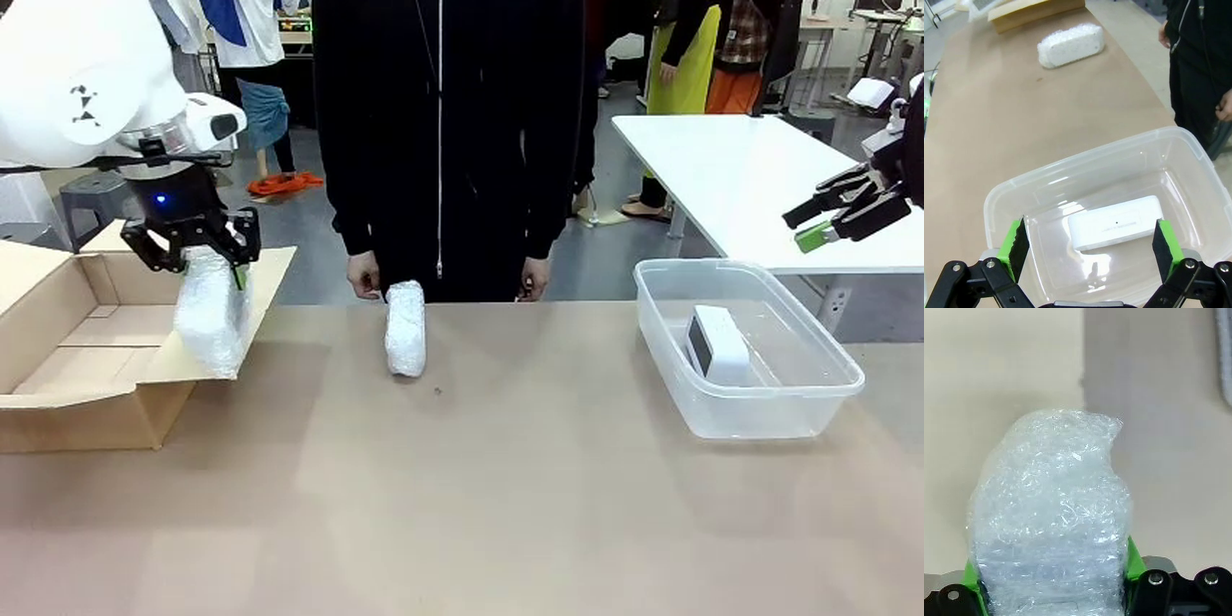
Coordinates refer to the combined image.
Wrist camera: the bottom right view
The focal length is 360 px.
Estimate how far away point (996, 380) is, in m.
0.229
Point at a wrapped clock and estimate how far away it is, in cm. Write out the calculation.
Location: (1052, 507)
Edge pixels: (969, 536), (1128, 536)
Apparent size = 1128 − 969 = 159 px
Physical size ≈ 5.0 cm
Depth = focal length × physical size / apparent size = 360 × 5.0 / 159 = 11.3 cm
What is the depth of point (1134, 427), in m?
0.346
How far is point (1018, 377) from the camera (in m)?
0.228
